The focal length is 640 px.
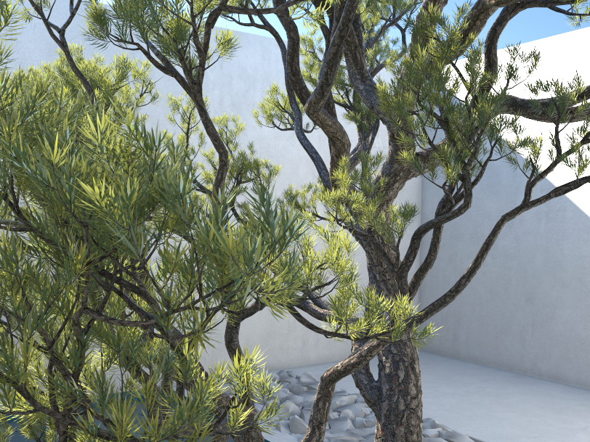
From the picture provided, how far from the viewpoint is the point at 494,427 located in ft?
12.9

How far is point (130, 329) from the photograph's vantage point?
0.92m

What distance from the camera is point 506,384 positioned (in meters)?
5.02

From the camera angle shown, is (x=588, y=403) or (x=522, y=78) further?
(x=522, y=78)

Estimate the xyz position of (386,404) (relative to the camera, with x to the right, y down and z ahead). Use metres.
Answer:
(0.30, 0.60, 2.08)

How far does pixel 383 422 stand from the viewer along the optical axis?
6.82 ft

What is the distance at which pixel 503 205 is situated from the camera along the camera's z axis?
5.58 m

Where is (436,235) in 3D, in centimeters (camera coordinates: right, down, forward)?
(35, 4, 162)

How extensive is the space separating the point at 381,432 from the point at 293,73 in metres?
1.18

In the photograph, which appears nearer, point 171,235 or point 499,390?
point 171,235

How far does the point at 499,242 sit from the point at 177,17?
16.2 feet

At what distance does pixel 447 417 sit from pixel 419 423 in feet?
7.26

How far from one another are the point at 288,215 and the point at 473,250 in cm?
557

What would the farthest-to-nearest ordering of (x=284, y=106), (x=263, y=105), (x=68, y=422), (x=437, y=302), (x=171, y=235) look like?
(x=263, y=105), (x=284, y=106), (x=437, y=302), (x=68, y=422), (x=171, y=235)

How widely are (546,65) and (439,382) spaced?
2676mm

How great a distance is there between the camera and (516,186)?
5.48 metres

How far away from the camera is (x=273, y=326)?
5.36 m

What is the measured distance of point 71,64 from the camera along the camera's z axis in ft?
5.04

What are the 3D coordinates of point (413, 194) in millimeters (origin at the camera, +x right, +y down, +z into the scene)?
(1145, -251, 6294)

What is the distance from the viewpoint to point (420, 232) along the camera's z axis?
62.8 inches

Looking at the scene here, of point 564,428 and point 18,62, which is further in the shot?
point 18,62

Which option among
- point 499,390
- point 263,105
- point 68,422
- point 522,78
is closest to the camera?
point 68,422

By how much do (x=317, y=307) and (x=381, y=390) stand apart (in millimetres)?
412
